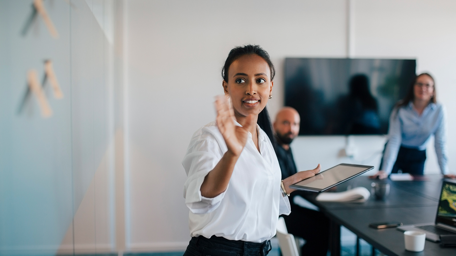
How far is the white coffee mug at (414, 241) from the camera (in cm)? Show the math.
Opposite edges: (404, 241), (425, 241)
True size: about 8.8 cm
Size in pixels = 425 - 404 = 21 px
Focal length: about 350 px
Depth = focal length * true size / size in pixels = 350 * 8.8 / 21 = 146.7 cm
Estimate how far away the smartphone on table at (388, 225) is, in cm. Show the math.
Opposite edges: (369, 226), (402, 223)
True size: about 17.6 cm
Size in pixels = sqrt((402 - 369)^2 + (226 - 223)^2) = 33 px
Depth = focal length * true size / size in pixels = 350 * 17.6 / 33 = 186.7 cm
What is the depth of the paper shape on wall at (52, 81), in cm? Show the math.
Opposite edges: (45, 60), (59, 98)
True size: about 11.3 cm
Size in pixels = sqrt((59 - 45)^2 + (98 - 60)^2) = 40 px
Depth = focal length * true size / size in pixels = 350 * 11.3 / 40 = 98.9 cm
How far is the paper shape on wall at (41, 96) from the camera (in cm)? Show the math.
Opposite edges: (28, 70), (48, 117)
True size: about 12.3 cm
Size in pixels = sqrt((48 - 28)^2 + (117 - 70)^2) = 51 px
Depth = focal length * true size / size in pixels = 350 * 12.3 / 51 = 84.4 cm
